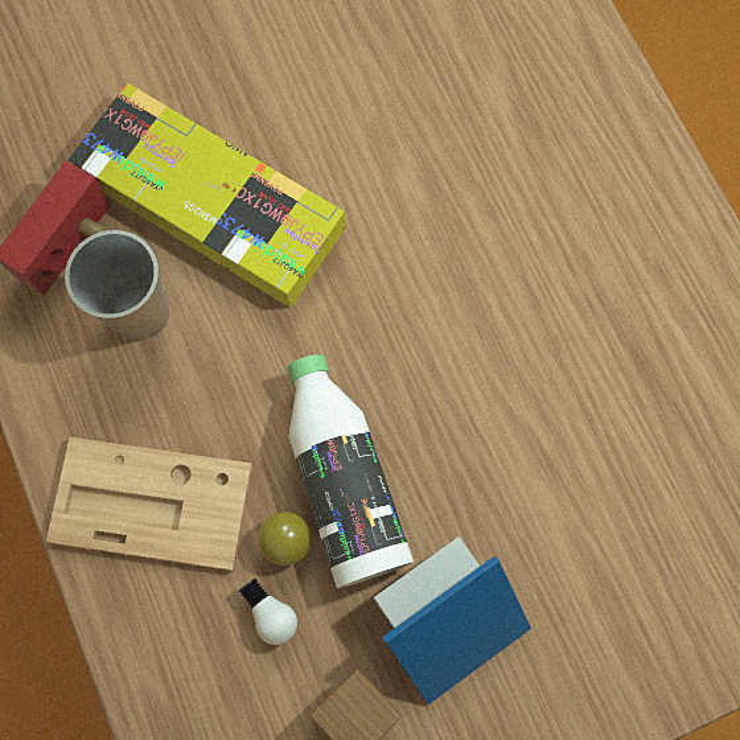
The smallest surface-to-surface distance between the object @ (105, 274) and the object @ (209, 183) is 0.04m.
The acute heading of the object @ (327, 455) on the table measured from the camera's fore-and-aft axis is 19 degrees.
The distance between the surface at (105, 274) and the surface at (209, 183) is 0.11m.
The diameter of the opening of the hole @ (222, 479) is 0.01m.
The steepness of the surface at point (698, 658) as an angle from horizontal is 0 degrees.
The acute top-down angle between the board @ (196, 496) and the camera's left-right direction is 8 degrees.
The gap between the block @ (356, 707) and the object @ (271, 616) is 0.05m.
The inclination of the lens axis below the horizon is 76 degrees.
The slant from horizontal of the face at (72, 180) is 0 degrees.
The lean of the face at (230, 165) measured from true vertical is 90 degrees.
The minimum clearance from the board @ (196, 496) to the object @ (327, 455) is 0.04m.
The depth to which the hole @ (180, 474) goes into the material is 0.01m.
